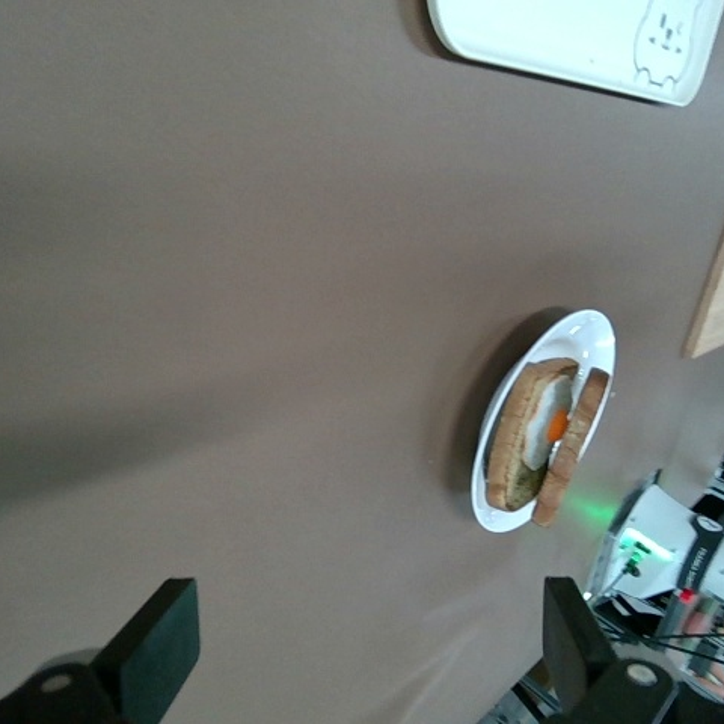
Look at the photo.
to point at the plate at (582,338) how must the gripper move in left right and up down
(in inches)
=> Right by 6.7 in / up by 2.2 in
how far do the fingers have to go forward to get to the plate at (582,338)
(in inches)
=> 15.2 in
